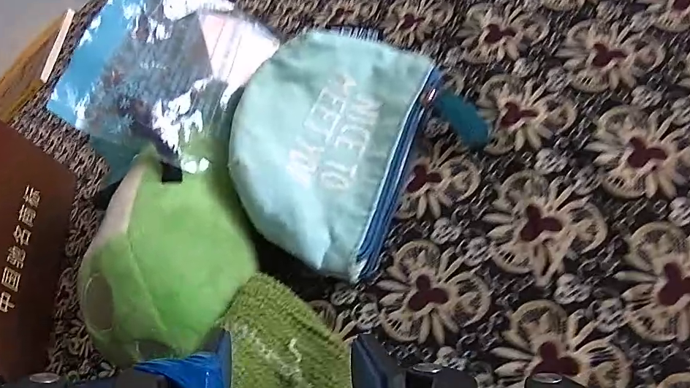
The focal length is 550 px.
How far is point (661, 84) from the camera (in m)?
0.172
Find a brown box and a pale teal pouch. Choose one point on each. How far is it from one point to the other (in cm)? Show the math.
Brown box: at (4, 261), depth ≈ 33.8 cm
Pale teal pouch: at (326, 158), depth ≈ 22.7 cm
Offset across the image ≈ 22.1 cm
Depth offset = 33.8 − 22.7 = 11.1 cm
Straight-line distance = √(offset across the image² + depth offset²) = √(22.1² + 11.1²) = 24.7 cm
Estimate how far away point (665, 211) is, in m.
0.153
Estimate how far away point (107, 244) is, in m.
0.203
